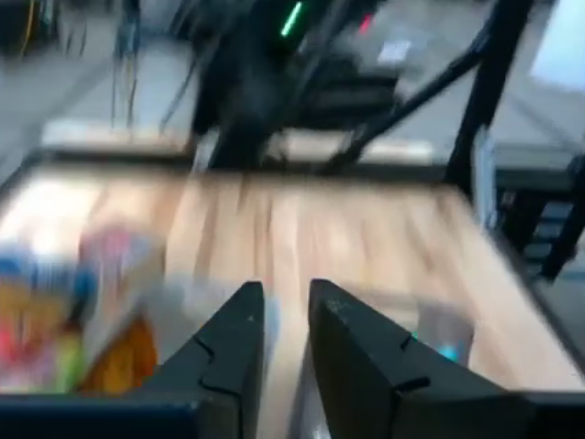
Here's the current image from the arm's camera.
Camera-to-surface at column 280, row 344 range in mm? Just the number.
454

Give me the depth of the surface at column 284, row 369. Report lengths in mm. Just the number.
428

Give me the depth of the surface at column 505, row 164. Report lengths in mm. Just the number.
812

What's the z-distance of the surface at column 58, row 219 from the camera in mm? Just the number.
594

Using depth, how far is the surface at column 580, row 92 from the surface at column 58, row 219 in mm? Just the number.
4300

